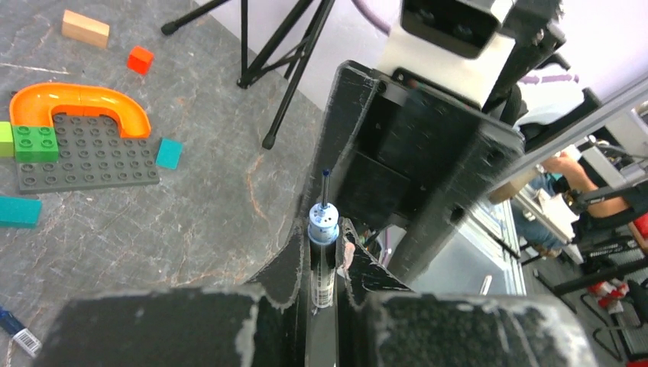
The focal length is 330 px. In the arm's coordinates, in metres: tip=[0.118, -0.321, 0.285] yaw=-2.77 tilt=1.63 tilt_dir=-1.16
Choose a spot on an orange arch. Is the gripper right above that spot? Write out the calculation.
Orange arch: at (43, 99)
Going straight down, the gripper lands at: (164, 366)
Offset right in the picture: about -0.209 m
Offset up in the picture: about 0.221 m
Picture right, in the arm's axes = (cos(yaw), sin(yaw)) = (cos(-2.77), sin(-2.77)) = (-0.932, -0.363)
Picture up, in the arm's axes = (-sin(yaw), cos(yaw)) = (0.363, -0.932)
Move = offset right * picture right + offset up * picture up = -0.209 * (-0.932, -0.363) + 0.221 * (0.363, -0.932) = (0.275, -0.130) m
New position = tip + move = (0.118, -0.321) + (0.275, -0.130) = (0.393, -0.451) m
Length of the move = sqrt(0.275^2 + (-0.130)^2) = 0.304 m
Lined up (within 0.02 m)? 0.304 >= 0.02, so no
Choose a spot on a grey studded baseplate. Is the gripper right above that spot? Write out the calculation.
Grey studded baseplate: at (104, 160)
Going straight down, the gripper lands at: (164, 366)
Offset right in the picture: about -0.134 m
Offset up in the picture: about 0.190 m
Picture right, in the arm's axes = (cos(yaw), sin(yaw)) = (cos(-2.77), sin(-2.77)) = (-0.932, -0.363)
Picture up, in the arm's axes = (-sin(yaw), cos(yaw)) = (0.363, -0.932)
Move = offset right * picture right + offset up * picture up = -0.134 * (-0.932, -0.363) + 0.190 * (0.363, -0.932) = (0.194, -0.128) m
New position = tip + move = (0.118, -0.321) + (0.194, -0.128) = (0.312, -0.449) m
Length of the move = sqrt(0.194^2 + (-0.128)^2) = 0.232 m
Lined up (within 0.02 m)? 0.232 >= 0.02, so no
